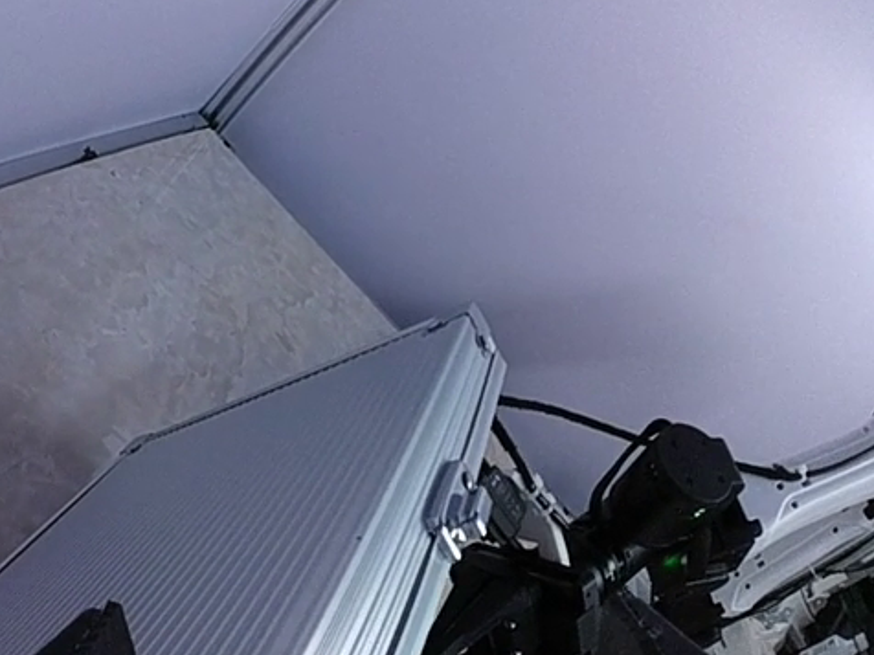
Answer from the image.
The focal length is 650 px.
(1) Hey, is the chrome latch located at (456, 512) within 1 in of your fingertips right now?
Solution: No
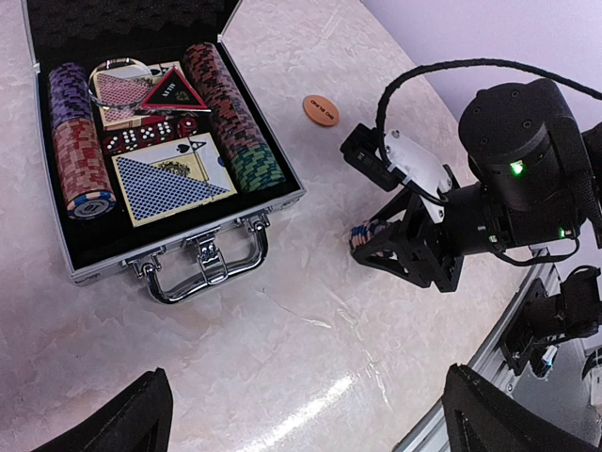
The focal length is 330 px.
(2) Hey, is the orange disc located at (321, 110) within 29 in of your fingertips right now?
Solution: Yes
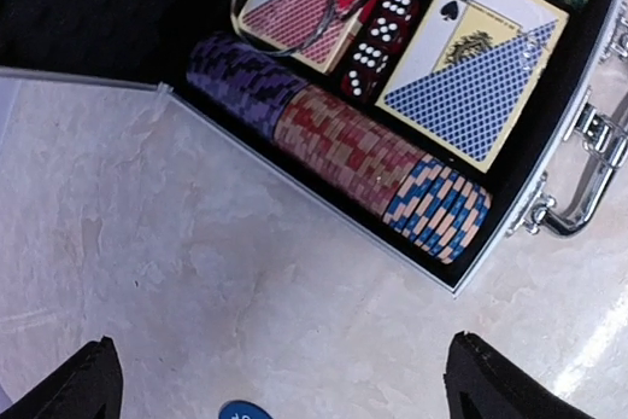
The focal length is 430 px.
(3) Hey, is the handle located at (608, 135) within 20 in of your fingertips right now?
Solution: Yes
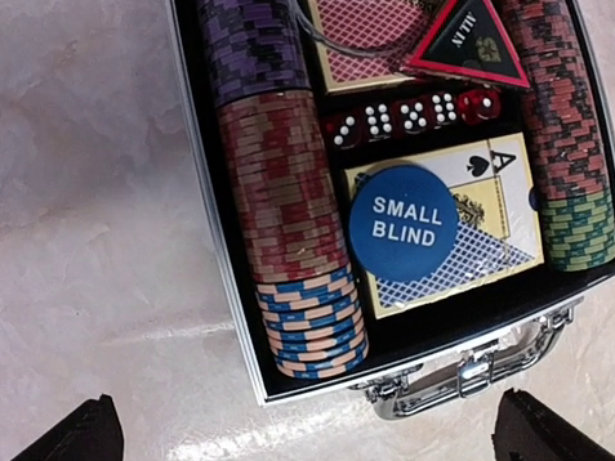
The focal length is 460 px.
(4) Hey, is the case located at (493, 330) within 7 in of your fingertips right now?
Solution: Yes
